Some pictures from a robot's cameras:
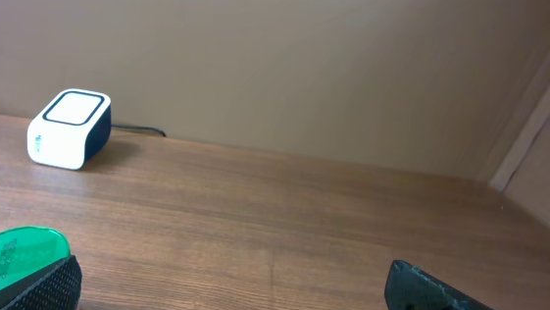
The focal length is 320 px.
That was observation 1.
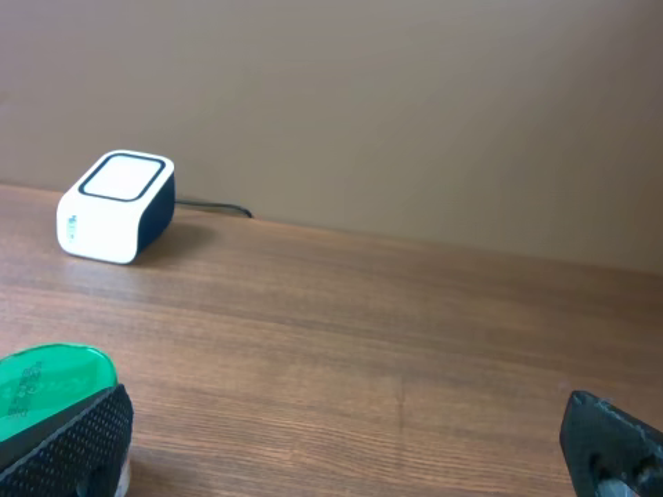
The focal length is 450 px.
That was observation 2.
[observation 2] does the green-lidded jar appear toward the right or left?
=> left
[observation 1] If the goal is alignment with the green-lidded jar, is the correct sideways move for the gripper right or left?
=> left
